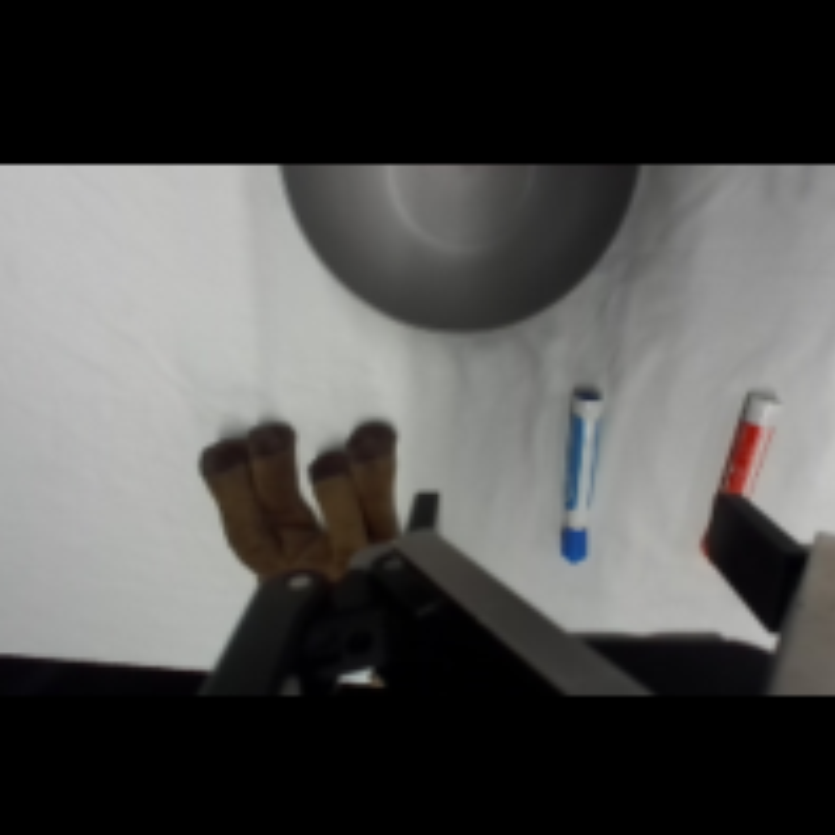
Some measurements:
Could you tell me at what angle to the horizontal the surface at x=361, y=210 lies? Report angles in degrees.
~50 degrees
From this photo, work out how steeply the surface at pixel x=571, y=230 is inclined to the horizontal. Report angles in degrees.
~48 degrees
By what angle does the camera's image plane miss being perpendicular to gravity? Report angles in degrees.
~20 degrees
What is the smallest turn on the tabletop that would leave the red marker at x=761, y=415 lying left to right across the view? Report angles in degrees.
~86 degrees
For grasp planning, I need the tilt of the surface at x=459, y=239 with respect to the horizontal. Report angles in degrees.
~6 degrees
